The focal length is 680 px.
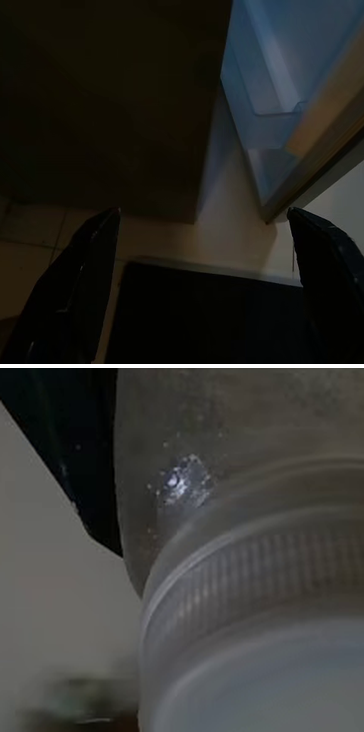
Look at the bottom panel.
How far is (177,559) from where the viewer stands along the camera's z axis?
0.068 metres

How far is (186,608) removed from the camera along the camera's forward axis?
6.2 centimetres

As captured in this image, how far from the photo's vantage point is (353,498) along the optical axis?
0.061m

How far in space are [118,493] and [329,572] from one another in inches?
1.36

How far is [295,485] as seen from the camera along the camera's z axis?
0.063 meters

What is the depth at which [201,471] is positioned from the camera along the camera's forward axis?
73mm

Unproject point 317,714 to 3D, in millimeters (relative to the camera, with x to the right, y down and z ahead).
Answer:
(13, 15, 63)

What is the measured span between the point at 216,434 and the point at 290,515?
17 mm

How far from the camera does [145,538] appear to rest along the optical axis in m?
0.078

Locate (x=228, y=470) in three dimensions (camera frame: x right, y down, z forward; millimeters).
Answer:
(5, -8, 71)

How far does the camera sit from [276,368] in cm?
7.6

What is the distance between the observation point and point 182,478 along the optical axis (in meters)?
0.074

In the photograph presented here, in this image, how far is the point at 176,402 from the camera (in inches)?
3.00

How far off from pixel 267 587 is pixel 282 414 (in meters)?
0.024

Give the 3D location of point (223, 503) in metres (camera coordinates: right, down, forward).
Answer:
(0.004, -0.004, 0.066)
